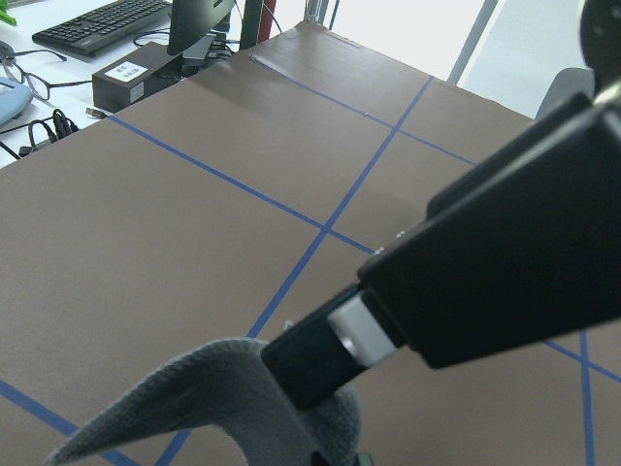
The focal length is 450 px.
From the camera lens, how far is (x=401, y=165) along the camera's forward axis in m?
0.860

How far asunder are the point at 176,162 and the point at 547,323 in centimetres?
67.1

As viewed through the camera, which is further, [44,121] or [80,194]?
[44,121]

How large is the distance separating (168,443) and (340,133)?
25.50 inches

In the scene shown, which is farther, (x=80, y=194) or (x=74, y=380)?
(x=80, y=194)

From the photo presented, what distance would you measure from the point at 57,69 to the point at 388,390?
95.1 cm

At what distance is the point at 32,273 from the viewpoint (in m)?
0.491

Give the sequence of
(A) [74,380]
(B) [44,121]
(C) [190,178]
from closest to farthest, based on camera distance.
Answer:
(A) [74,380] → (C) [190,178] → (B) [44,121]

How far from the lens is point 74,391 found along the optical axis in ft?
1.358

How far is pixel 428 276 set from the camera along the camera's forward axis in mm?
94

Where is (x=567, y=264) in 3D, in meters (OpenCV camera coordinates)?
(0.043, 0.005, 0.076)

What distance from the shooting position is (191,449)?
1.328 ft

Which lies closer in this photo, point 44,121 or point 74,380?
point 74,380

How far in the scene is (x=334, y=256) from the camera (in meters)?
0.632

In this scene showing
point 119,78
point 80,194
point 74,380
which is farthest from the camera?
point 119,78

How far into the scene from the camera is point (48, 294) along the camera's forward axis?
477 mm

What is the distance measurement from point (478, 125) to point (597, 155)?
111.4cm

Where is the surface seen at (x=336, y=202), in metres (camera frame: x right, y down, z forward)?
(0.040, -0.053, 0.724)

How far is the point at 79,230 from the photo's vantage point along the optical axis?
1.803 ft

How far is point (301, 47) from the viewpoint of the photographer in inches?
45.76

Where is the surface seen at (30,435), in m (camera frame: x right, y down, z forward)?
(-0.237, 0.169, 0.379)

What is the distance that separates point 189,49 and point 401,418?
960mm
